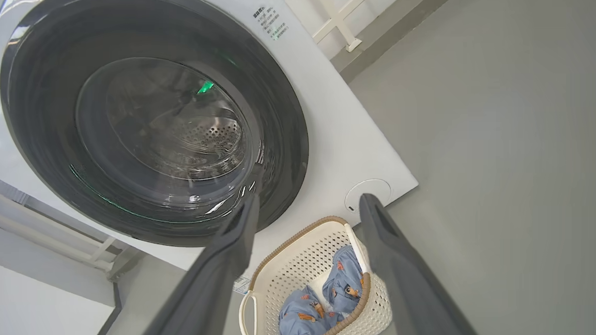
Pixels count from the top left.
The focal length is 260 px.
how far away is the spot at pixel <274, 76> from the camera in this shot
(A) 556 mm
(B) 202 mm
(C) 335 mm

(C)

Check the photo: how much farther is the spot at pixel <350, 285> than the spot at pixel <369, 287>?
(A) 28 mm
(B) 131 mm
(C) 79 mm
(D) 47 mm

(C)

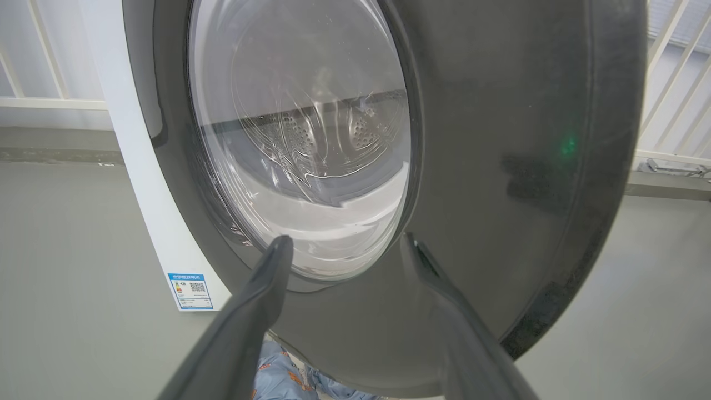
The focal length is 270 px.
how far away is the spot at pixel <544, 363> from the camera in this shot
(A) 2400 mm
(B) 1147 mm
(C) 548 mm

(C)

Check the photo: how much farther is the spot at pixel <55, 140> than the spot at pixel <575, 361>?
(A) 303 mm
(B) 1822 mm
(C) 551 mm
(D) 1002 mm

(C)

